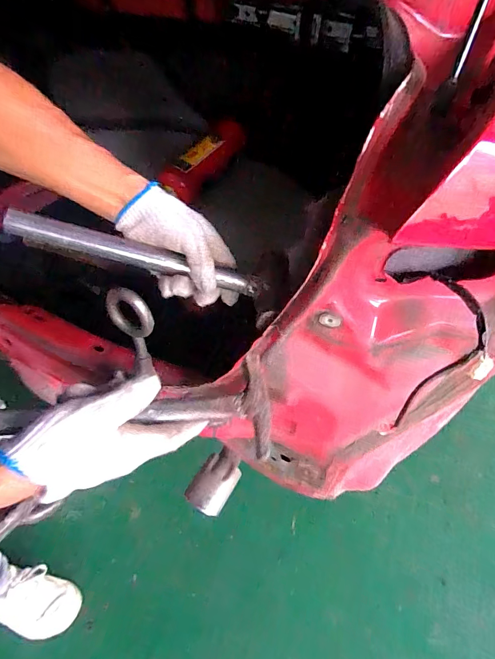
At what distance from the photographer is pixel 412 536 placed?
0.982m

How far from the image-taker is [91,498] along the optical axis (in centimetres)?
105.2

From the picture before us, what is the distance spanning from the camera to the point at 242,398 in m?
0.362

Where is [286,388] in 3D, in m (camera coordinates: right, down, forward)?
(0.046, 0.068, 0.455)

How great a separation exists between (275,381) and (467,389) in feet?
0.849

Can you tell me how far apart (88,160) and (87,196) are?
3.7 cm

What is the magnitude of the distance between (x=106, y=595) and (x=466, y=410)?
110.0 centimetres

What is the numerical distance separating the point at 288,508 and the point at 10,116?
3.494ft

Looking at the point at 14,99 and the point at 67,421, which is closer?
the point at 67,421

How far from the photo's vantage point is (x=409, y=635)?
862 millimetres

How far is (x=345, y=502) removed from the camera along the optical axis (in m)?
1.066

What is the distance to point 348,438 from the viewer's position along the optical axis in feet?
1.666

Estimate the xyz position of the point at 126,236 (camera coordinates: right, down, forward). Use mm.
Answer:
(-135, -105, 403)

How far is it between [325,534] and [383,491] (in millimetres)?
203

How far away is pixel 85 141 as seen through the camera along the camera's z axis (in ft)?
1.194

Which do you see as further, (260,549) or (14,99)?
(260,549)

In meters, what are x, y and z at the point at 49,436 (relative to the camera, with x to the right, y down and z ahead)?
(-0.152, 0.081, 0.284)

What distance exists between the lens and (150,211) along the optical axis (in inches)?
14.93

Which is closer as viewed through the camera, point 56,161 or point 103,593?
point 56,161

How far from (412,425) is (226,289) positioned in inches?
12.13

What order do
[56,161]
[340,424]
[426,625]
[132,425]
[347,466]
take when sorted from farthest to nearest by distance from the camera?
[426,625]
[347,466]
[340,424]
[56,161]
[132,425]

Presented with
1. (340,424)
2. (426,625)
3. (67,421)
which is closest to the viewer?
(67,421)

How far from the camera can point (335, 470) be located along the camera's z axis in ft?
1.862
